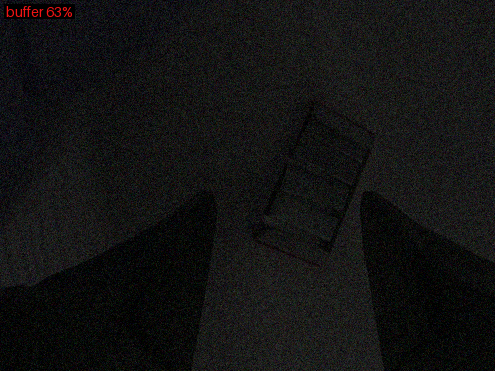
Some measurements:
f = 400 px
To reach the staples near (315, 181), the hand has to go right.
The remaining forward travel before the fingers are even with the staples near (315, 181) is 35 mm.
